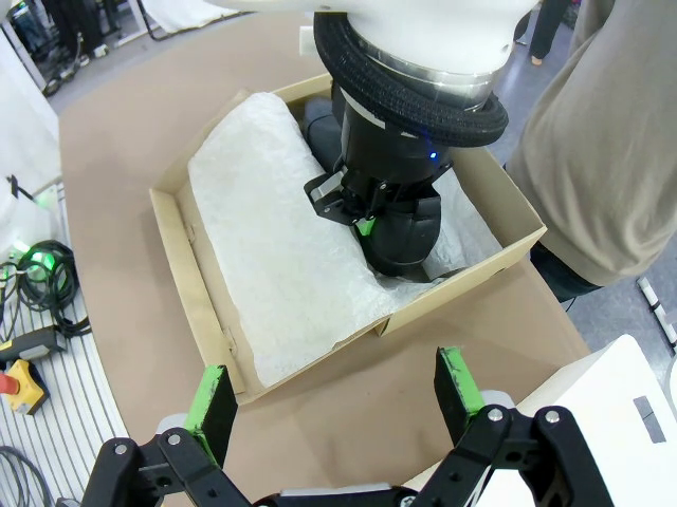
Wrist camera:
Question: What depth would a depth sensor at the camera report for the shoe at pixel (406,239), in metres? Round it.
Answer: ~0.32 meters.

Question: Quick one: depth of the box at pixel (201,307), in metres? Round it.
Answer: ~0.45 meters.

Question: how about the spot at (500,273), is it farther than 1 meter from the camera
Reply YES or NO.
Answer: NO.

